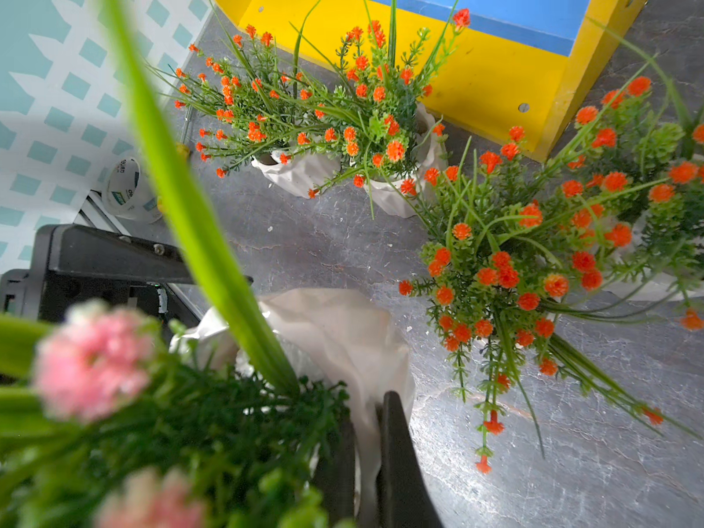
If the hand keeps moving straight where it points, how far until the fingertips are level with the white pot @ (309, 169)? 27.6 centimeters or so.
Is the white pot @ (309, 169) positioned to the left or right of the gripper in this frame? Confirmed: left.
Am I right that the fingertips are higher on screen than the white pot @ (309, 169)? No.
